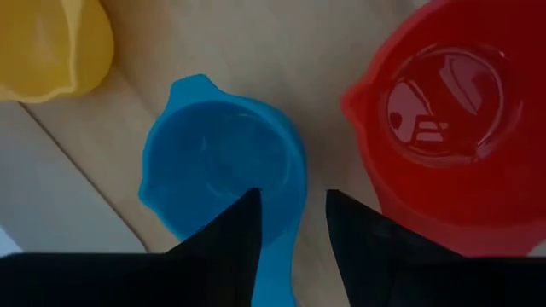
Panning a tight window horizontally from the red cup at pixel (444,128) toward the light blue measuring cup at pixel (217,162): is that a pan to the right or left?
Left
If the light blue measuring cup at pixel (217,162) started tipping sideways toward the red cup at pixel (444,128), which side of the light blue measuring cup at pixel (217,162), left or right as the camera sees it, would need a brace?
Right
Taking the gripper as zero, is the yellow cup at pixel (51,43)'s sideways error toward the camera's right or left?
Left
